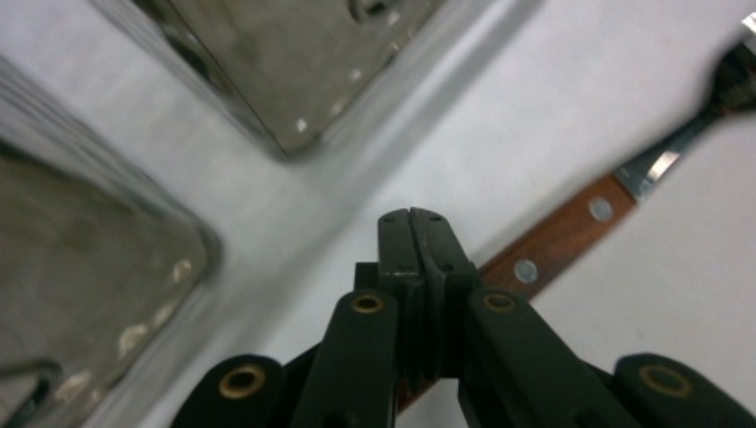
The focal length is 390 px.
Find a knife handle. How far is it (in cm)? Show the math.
Pixel: (532, 263)
Opposite edges: (543, 219), (573, 259)
Size in pixels = sqrt((573 - 543)^2 + (259 - 219)^2) = 50 px
Physical size: about 1.3 cm
Depth = focal length * physical size / size in pixels = 390 * 1.3 / 50 = 10.1 cm
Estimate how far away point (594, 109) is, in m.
0.120
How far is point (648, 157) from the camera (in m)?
0.116
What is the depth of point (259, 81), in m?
0.078
